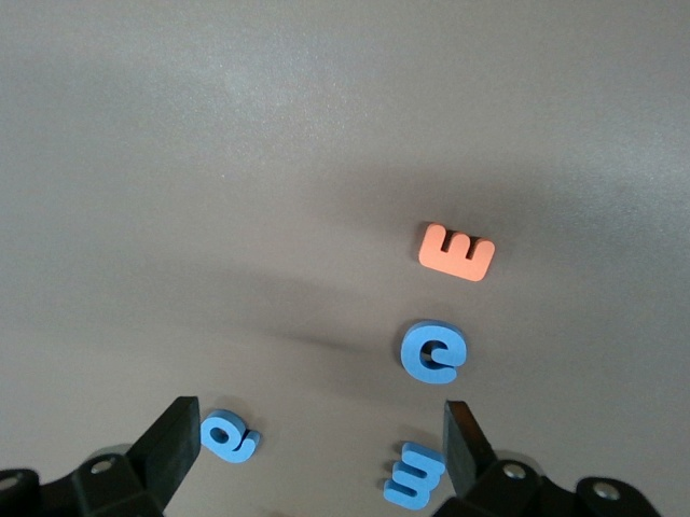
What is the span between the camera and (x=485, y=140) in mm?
186

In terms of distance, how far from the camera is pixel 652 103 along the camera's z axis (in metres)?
0.17

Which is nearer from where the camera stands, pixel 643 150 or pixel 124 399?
pixel 643 150

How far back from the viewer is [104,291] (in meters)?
0.23

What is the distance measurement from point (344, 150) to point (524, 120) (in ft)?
0.26

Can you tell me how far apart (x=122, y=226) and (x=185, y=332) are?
0.07m

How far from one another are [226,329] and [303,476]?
3.96 inches

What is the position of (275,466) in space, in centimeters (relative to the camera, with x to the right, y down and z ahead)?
(-4.3, 12.0, 24.5)

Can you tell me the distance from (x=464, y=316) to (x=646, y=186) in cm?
9.9

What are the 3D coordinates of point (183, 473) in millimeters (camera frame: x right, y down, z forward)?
(-54, 69, 136)

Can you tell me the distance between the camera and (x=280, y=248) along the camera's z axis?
0.21 meters

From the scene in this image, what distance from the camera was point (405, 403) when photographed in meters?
0.23

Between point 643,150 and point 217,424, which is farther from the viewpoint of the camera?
point 217,424

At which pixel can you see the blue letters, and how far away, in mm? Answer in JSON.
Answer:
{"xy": [432, 351], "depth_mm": 207}

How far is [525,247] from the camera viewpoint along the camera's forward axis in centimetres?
19.6

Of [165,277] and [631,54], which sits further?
[165,277]

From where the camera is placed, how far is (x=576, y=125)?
0.18 metres

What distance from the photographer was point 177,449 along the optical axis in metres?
0.13
